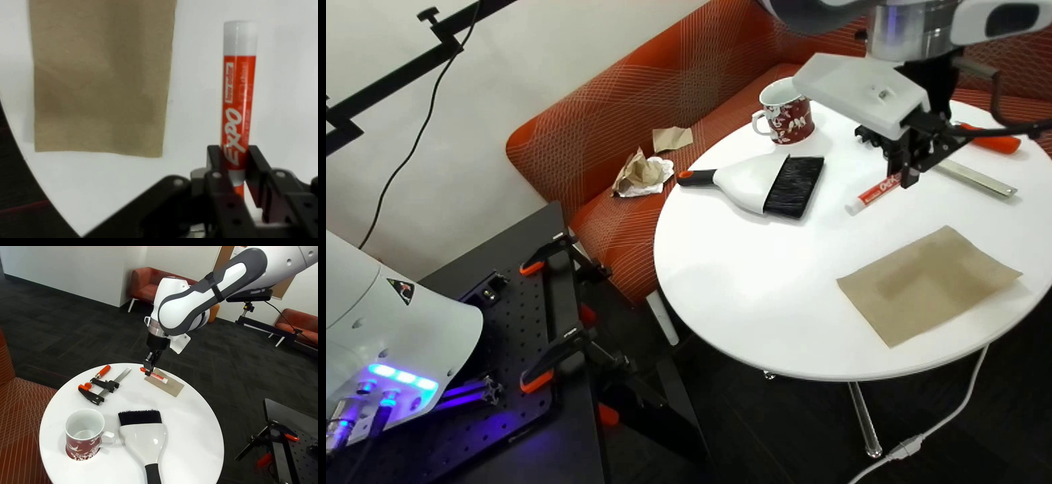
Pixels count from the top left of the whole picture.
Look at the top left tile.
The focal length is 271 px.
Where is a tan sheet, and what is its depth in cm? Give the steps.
Position in the image: (102, 81)
Endpoints: (33, 79), (169, 79)
Size in pixels = 169 - 33 = 136 px
Physical size ≈ 10.8 cm
Distance from the camera = focal length * physical size / size in pixels = 271 * 10.8 / 136 = 21.5 cm
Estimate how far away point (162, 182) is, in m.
0.121
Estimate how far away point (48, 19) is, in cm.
20.3
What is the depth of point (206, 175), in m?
0.129
